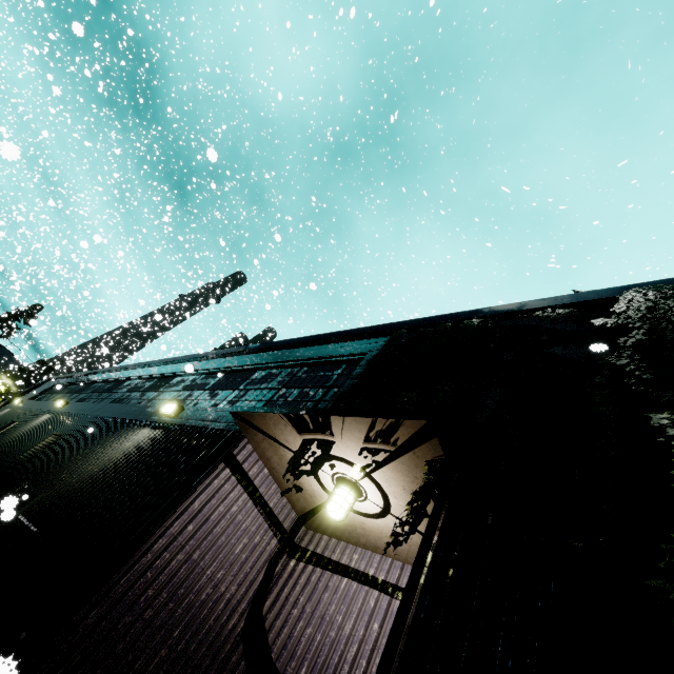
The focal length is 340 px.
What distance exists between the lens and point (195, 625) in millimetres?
4066

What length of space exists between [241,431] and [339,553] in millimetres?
2292

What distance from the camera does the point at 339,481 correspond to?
4.05m

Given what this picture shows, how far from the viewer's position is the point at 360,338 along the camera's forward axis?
636cm

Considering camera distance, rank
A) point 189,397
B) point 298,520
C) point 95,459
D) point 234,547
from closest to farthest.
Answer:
point 234,547 < point 298,520 < point 95,459 < point 189,397

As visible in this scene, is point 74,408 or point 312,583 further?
point 74,408

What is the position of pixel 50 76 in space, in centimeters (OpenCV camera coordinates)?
(-826, -750, 970)

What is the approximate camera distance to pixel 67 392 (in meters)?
16.0

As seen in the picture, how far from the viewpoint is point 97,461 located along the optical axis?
254 inches

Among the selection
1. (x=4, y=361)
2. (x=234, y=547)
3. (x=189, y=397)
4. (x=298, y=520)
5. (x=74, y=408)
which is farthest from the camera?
(x=4, y=361)

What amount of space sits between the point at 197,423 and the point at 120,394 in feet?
22.7

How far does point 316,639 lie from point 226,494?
6.64ft

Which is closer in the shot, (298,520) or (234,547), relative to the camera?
(234,547)

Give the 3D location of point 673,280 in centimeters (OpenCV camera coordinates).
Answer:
(372, -62, 373)

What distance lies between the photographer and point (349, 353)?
237 inches

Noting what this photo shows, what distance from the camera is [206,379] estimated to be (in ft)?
28.4

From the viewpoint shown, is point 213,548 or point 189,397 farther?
point 189,397

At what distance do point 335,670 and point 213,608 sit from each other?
165 cm

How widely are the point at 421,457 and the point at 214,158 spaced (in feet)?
13.7

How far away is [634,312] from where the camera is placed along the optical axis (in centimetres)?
337

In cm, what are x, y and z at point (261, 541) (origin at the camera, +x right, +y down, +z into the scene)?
(-110, 298, 490)

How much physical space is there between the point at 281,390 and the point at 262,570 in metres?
2.74

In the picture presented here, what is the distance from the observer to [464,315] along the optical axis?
16.8ft
